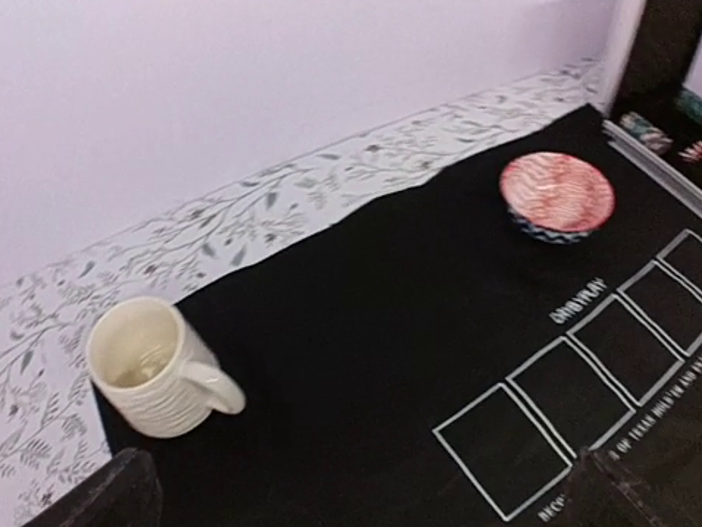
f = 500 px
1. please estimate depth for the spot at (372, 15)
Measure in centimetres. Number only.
54.0
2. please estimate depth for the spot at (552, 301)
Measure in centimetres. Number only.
45.0
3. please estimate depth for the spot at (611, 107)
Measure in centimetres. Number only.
56.9
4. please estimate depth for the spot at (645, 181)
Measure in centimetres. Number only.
54.2
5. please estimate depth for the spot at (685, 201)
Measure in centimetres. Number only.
50.7
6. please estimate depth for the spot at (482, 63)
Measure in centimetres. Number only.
66.3
